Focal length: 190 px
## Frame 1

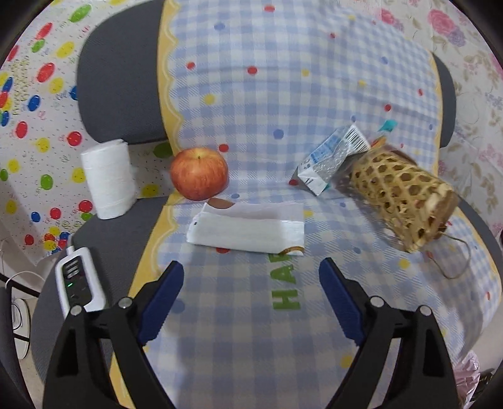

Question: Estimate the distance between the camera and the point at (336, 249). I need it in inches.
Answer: 7.1

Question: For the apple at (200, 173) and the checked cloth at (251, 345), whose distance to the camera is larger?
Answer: apple

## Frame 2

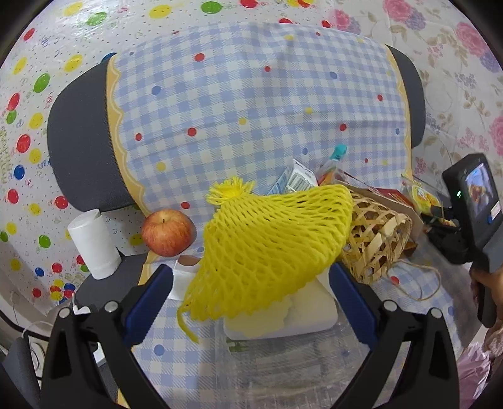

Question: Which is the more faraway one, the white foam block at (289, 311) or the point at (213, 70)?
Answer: point at (213, 70)

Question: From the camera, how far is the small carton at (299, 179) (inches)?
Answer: 9.2

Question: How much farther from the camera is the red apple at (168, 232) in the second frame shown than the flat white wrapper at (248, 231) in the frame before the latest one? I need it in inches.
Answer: 2.1

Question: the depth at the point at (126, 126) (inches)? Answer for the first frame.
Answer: 9.0

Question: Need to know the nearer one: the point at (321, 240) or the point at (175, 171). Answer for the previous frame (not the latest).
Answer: point at (321, 240)

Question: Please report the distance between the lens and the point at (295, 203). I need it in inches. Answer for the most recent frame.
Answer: 7.8

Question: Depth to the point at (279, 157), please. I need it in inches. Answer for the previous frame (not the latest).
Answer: 11.2

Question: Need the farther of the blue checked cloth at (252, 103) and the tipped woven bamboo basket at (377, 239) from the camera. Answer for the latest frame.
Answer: blue checked cloth

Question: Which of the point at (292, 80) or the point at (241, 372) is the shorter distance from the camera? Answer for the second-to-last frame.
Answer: point at (241, 372)

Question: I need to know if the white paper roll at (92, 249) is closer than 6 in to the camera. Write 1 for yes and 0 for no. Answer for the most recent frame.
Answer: 0

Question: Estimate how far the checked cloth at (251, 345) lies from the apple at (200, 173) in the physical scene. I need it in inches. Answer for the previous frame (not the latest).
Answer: 7.9

